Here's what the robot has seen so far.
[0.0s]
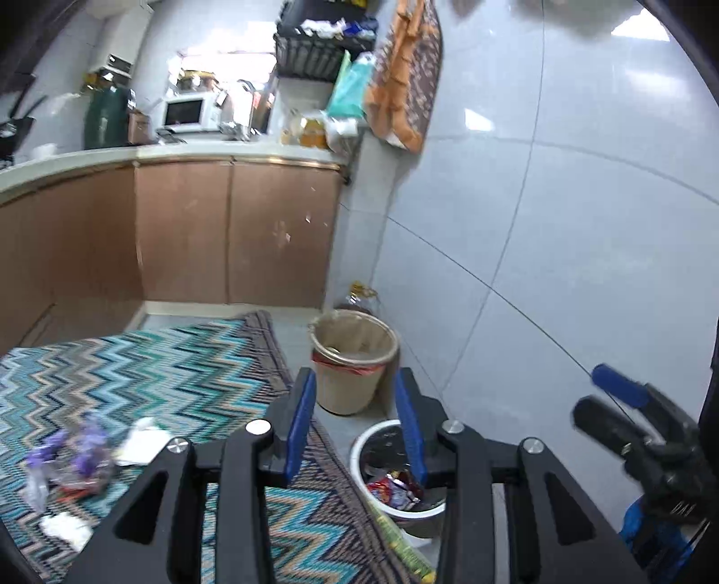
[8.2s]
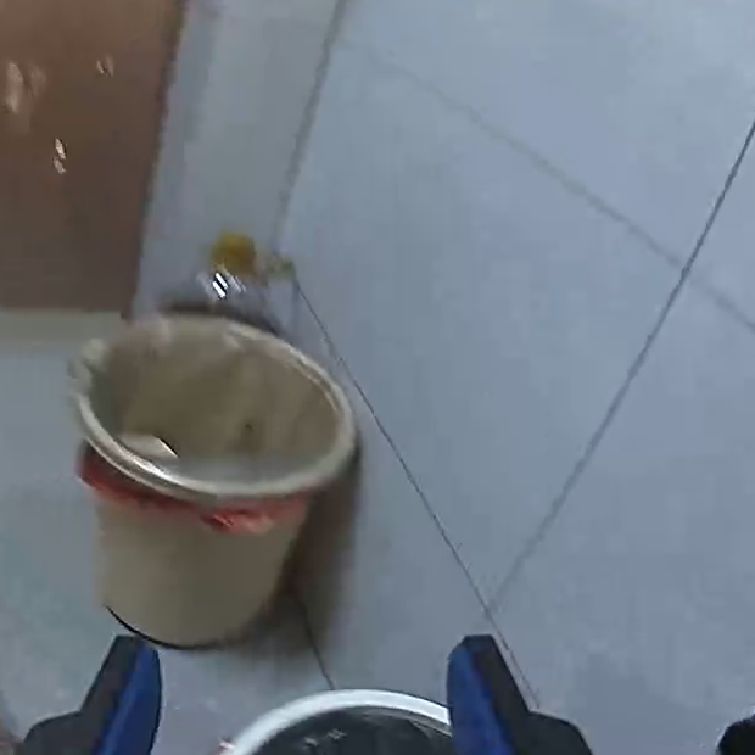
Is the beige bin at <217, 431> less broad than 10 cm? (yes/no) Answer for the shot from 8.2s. No
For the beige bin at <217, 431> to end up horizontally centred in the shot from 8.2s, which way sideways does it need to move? Right
